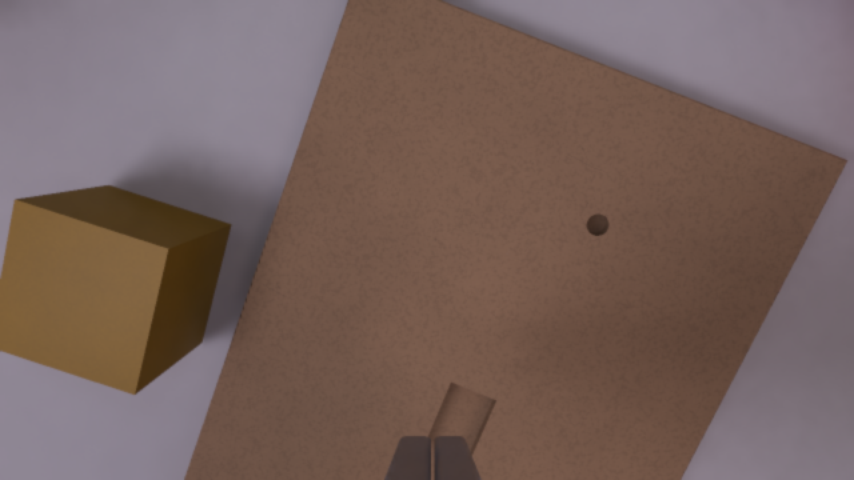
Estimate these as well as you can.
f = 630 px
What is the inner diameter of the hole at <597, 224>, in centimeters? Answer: 0.6 centimetres
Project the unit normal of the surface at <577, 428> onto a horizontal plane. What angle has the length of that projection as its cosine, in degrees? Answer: 90°
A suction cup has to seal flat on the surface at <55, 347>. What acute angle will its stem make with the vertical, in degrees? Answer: 0°
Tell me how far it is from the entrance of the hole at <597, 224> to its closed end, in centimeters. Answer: 0.4 centimetres
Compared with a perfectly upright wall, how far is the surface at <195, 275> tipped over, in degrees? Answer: 0°
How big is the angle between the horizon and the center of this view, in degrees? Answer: 79°
